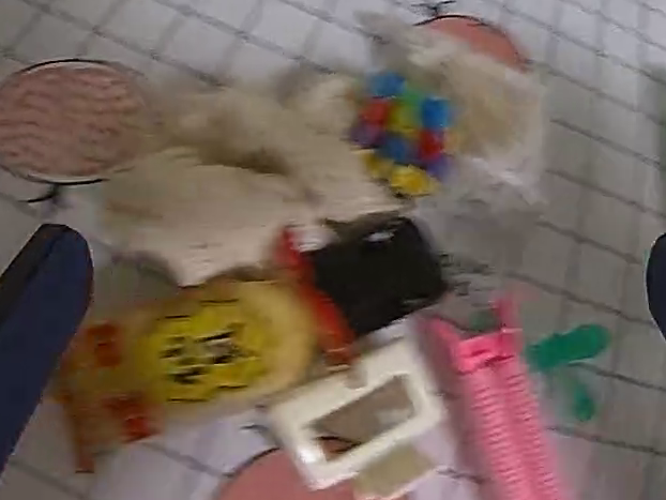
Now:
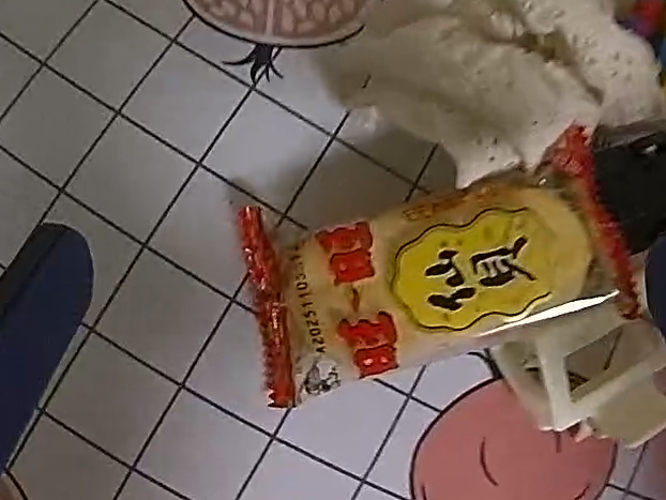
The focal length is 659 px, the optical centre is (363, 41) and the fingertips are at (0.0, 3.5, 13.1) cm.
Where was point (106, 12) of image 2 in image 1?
out of view
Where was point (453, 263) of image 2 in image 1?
[183, 347]
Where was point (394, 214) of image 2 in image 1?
[137, 311]
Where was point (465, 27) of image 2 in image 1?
[195, 153]
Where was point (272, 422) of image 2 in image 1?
[82, 487]
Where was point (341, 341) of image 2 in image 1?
[109, 414]
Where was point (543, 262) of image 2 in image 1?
[260, 343]
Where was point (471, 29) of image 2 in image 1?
[201, 154]
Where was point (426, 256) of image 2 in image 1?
[159, 343]
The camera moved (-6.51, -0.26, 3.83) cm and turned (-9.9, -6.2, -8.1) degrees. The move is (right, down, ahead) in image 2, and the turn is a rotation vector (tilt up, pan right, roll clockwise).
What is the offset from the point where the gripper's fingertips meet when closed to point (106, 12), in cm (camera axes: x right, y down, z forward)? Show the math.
In image 1: out of view, so can't triangulate
Depth by eye ≈ 19.9 cm
Right of the camera ≈ -8.2 cm
Down from the camera ≈ -0.9 cm
Offset = (right, down, depth) − fingertips = (-8.2, -0.9, 19.9) − (0.0, 3.5, 13.1) = (-8.2, -4.4, 6.8) cm
Between the fingers? no
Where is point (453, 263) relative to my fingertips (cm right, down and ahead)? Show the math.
In image 1: (183, 347)
Lens distortion: too large to triangulate
Depth by eye ≈ 15.4 cm
Right of the camera ≈ 2.2 cm
Down from the camera ≈ 5.5 cm
Offset = (right, down, depth) − fingertips = (2.2, 5.5, 15.4) − (0.0, 3.5, 13.1) = (2.2, 2.0, 2.3) cm
Between the fingers? no
